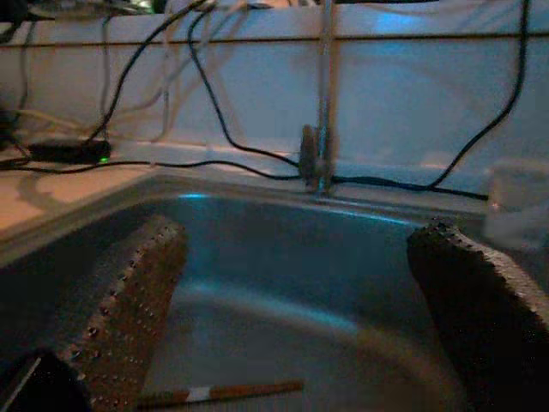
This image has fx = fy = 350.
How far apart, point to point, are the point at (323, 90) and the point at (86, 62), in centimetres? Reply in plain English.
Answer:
I get 41.5cm.
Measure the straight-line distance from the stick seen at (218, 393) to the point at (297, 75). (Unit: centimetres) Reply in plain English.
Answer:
It comes to 39.9cm.
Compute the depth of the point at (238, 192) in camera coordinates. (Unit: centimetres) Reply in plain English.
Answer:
Approximately 47.2cm.
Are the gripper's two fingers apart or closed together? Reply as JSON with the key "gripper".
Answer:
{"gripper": "apart"}
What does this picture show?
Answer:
Two dark, textured gripper fingers reach over a metal sink basin with a thin brown stick in it, while black cables run along the wall behind.
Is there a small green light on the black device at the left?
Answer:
Yes, a small green light is glowing on it.
